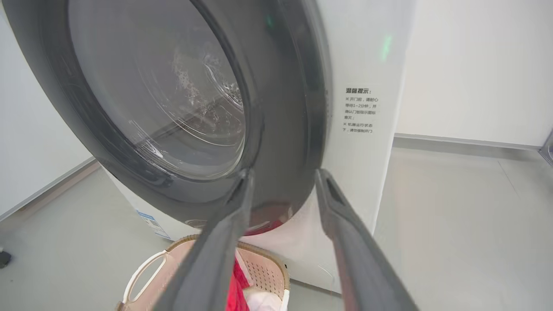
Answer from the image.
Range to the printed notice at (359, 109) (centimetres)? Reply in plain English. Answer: Looks like 19.7 centimeters.
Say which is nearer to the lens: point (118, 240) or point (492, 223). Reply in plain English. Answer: point (492, 223)
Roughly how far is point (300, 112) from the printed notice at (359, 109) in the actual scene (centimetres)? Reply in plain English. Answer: Around 5.9 centimeters.
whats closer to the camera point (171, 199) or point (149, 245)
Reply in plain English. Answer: It's point (171, 199).
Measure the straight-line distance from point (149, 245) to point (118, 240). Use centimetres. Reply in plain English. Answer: The distance is about 12.8 centimeters.
